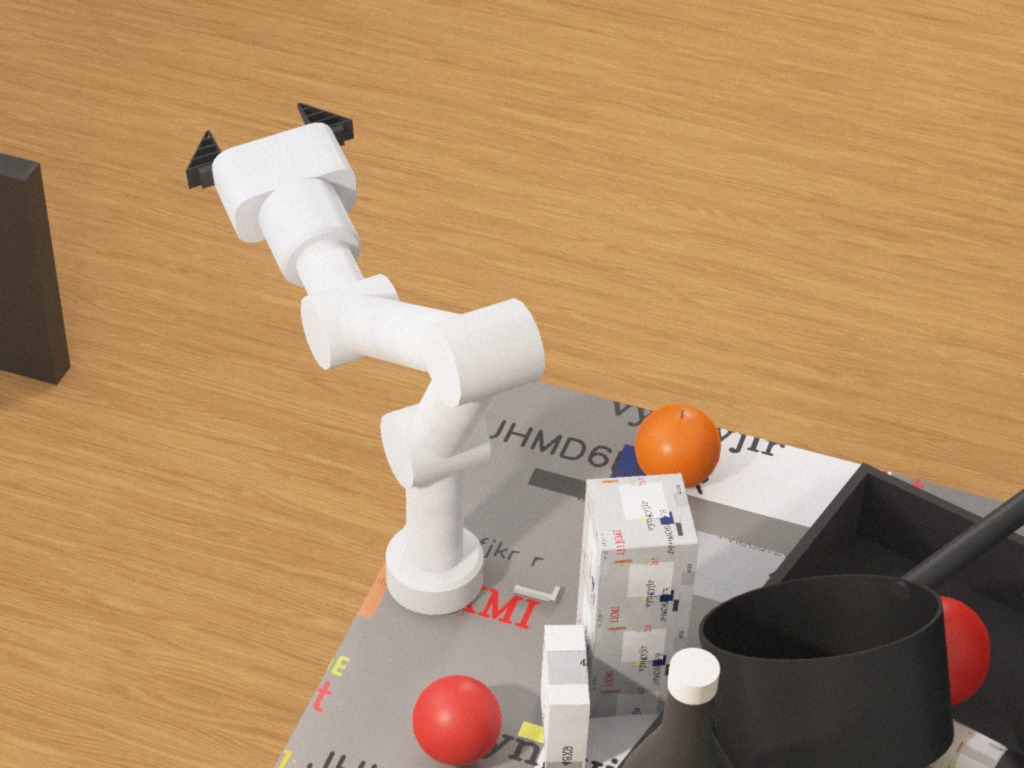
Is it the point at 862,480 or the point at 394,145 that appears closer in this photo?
the point at 862,480

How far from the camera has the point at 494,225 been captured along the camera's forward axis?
3.258 m

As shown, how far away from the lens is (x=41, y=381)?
117.18 inches

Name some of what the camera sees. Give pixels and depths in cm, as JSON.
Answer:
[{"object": "box", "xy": [565, 696], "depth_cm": 155.6}]

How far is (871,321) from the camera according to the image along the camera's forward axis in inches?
122.79

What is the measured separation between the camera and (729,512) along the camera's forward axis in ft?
5.939

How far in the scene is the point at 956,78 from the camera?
140.94 inches

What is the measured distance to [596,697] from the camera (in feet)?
5.342

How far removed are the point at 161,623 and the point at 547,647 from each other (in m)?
1.170

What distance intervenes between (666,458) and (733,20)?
2.039m

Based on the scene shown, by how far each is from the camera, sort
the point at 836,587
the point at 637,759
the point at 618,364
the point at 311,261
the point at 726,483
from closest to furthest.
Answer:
the point at 637,759
the point at 836,587
the point at 311,261
the point at 726,483
the point at 618,364

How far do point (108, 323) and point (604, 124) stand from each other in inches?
34.87

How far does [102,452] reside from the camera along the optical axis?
2878mm

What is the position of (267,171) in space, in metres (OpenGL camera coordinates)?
(-0.199, 0.173, -1.750)

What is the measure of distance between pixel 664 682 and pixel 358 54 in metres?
2.137

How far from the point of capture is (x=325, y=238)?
5.617 feet

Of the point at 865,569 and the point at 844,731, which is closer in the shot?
the point at 844,731

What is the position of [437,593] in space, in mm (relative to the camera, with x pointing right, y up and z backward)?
(-59, -165, -1696)
